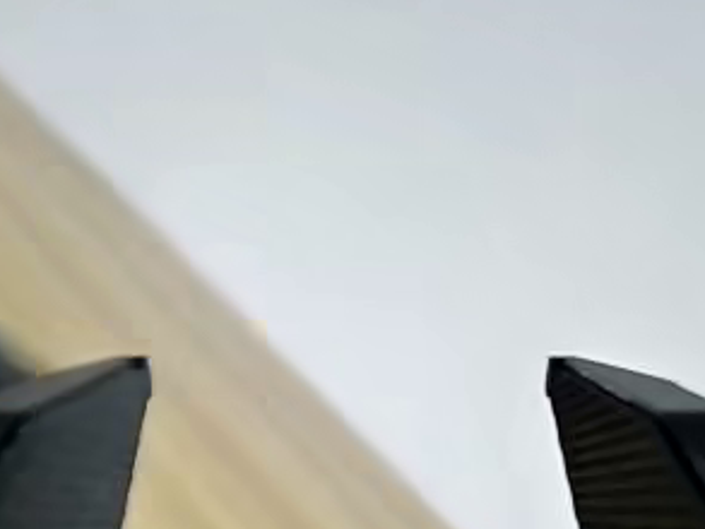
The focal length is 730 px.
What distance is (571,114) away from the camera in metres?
0.66

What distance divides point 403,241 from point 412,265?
0.02 meters

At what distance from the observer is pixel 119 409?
9.2cm

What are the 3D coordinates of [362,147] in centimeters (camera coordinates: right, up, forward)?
(0.8, 10.7, 68.8)

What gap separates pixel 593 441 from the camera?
0.09 m

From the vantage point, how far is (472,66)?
677 mm

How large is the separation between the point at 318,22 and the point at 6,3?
33.9 centimetres

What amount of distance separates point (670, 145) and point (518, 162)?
118 millimetres

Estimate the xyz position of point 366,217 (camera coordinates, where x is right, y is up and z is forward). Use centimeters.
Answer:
(1.2, 4.3, 68.4)

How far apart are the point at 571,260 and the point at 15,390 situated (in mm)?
615

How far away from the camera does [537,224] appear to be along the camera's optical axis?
65.9cm

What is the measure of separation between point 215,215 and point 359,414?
23.6cm

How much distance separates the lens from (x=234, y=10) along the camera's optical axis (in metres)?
0.71

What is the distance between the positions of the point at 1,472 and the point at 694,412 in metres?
0.07

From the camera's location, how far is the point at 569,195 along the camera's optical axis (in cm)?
65.6

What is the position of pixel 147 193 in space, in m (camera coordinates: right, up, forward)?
(-0.204, 0.071, 0.716)

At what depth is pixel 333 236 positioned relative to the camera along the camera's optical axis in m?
0.69

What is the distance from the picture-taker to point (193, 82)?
0.72 meters
